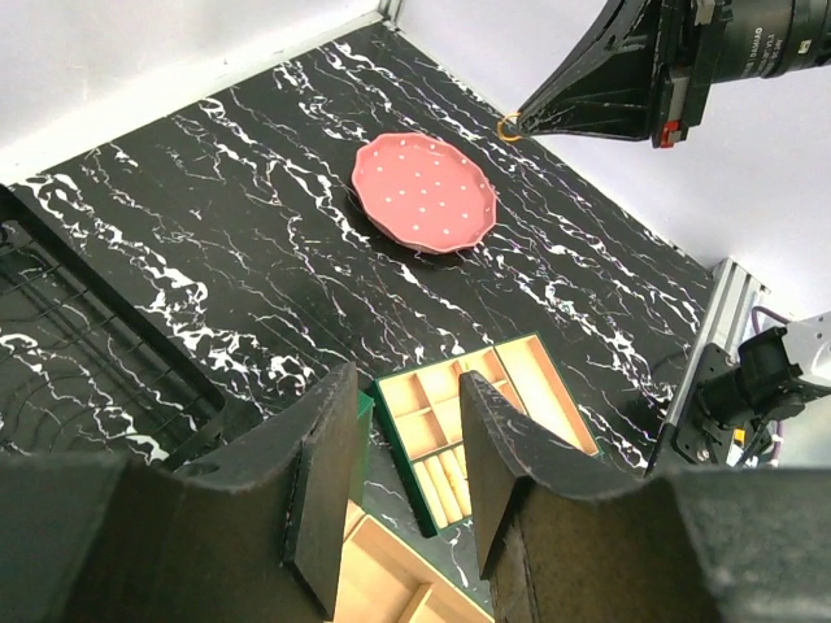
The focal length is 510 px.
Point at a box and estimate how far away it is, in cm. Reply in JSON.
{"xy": [420, 409], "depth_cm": 51.7}
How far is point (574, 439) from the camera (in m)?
0.56
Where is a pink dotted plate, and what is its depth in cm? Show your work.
Location: (425, 195)
Edge pixels: (367, 146), (480, 241)
Size in the image = sqrt((480 - 367)^2 + (241 - 146)^2) = 148 px
Real size: about 19.4 cm
Depth = focal length * real size / size in the image = 510 * 19.4 / 148 = 66.9 cm
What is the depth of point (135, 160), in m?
0.56
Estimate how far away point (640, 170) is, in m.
0.83
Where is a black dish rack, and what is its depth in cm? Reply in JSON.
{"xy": [94, 382], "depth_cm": 43.4}
